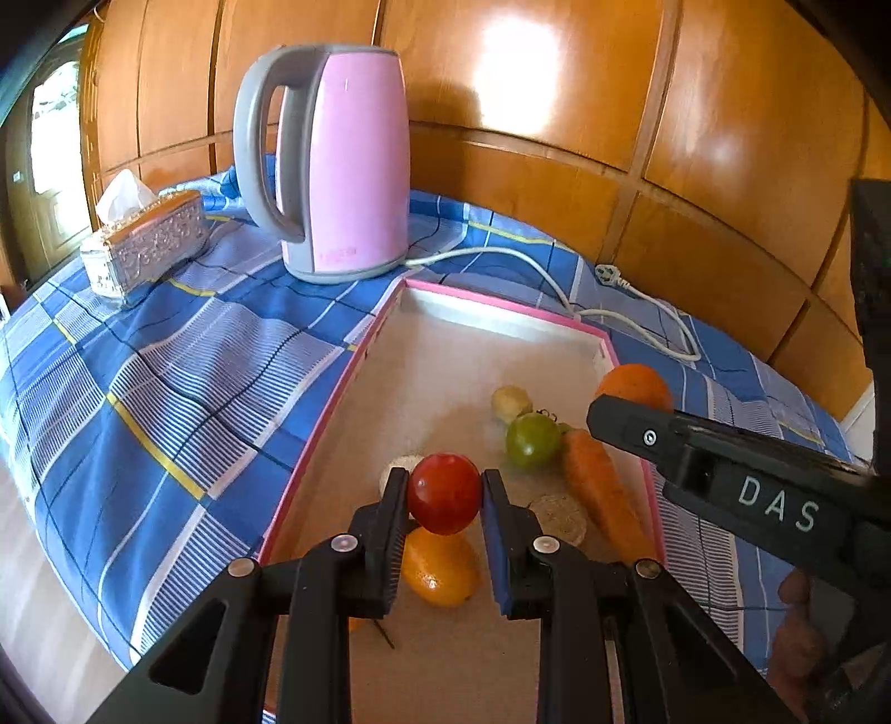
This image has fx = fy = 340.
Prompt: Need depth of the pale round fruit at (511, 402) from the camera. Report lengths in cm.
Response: 21.1 centimetres

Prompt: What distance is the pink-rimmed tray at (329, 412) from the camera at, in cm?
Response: 17.3 centimetres

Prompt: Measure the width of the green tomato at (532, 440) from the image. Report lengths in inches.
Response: 1.3 inches

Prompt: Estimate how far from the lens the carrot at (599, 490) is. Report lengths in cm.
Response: 16.3 centimetres

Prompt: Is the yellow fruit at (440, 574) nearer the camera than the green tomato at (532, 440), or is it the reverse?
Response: the yellow fruit

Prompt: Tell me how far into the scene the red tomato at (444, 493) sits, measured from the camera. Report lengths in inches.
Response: 4.1 inches

